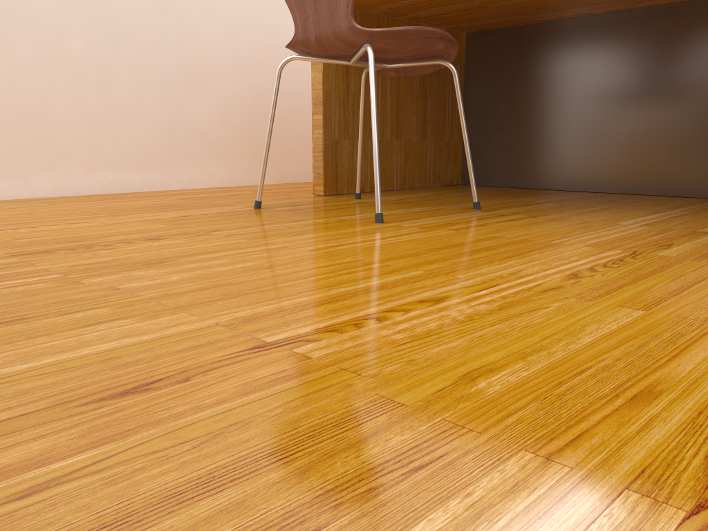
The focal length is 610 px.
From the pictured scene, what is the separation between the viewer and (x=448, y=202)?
167cm

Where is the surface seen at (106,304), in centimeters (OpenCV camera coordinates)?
(-25, 4, 62)

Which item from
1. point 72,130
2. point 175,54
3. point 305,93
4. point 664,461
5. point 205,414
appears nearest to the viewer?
point 664,461

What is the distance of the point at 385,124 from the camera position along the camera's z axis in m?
2.02

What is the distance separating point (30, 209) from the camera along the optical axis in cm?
150

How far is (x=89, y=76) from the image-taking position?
1.89 metres

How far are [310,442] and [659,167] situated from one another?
6.06 feet

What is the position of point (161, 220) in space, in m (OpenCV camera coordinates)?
(-0.40, -0.09, 1.29)

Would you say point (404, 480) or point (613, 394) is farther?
point (613, 394)

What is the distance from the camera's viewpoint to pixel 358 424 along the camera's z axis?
35 cm

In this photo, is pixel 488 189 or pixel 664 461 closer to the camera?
pixel 664 461

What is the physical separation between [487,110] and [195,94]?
1.05m

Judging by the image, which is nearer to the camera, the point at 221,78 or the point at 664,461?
the point at 664,461

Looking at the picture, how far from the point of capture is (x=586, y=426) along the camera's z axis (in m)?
0.35

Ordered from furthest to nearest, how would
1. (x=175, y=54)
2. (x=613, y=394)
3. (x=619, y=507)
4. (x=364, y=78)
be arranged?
(x=175, y=54) > (x=364, y=78) > (x=613, y=394) > (x=619, y=507)

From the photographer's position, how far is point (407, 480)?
294 mm

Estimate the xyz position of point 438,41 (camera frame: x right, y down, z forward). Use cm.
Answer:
(19, -50, 136)

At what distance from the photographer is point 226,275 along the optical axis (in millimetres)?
754

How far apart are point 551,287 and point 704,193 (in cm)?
138

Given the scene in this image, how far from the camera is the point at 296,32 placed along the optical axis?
140cm

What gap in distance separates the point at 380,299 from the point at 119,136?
1617 millimetres

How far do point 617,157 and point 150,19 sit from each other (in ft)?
5.15

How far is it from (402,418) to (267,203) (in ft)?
4.41
